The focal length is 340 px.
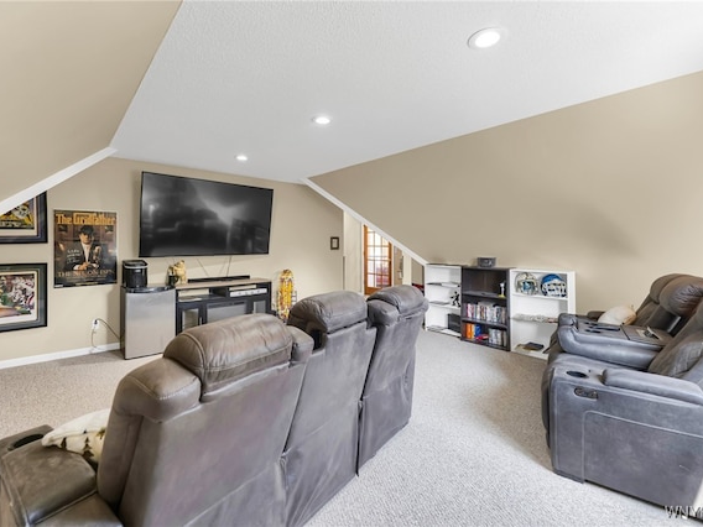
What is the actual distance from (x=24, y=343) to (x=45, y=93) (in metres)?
3.30

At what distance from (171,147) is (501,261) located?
4.15m

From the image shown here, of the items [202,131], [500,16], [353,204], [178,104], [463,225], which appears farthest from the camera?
[353,204]

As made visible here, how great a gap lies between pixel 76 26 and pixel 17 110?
67cm

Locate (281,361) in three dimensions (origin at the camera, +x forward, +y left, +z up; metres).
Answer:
(1.17, 0.24, -0.34)

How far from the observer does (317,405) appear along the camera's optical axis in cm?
154

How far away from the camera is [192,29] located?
5.95ft

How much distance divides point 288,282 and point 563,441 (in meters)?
4.64

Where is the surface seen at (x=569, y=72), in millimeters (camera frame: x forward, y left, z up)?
(2423, -1527, 1339)

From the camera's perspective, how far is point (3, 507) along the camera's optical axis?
1.02m

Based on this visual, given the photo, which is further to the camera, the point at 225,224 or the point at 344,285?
the point at 344,285

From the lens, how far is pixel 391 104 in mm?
2872

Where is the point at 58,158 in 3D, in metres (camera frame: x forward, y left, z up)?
(2.83, 2.50, 0.89)

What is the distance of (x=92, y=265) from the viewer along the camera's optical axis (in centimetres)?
399

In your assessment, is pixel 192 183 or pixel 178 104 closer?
pixel 178 104

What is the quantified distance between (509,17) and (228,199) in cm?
412

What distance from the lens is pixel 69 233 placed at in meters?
3.83

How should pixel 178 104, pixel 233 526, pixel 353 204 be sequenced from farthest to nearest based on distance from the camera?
pixel 353 204 > pixel 178 104 > pixel 233 526

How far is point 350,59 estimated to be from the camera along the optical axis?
217 centimetres

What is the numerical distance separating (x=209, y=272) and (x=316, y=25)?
4.11m

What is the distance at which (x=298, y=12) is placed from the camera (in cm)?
172

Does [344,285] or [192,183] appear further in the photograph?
[344,285]

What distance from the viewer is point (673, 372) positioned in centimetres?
193
